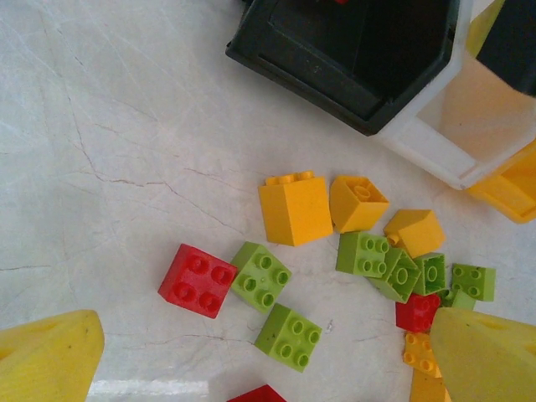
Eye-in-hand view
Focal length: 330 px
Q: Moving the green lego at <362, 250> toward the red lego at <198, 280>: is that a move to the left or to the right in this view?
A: left
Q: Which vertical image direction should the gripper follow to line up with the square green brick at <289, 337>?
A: down
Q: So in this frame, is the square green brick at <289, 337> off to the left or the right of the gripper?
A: right
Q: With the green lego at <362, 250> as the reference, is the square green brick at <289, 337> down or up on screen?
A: down
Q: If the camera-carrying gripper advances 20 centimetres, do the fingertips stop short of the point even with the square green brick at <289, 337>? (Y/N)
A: N
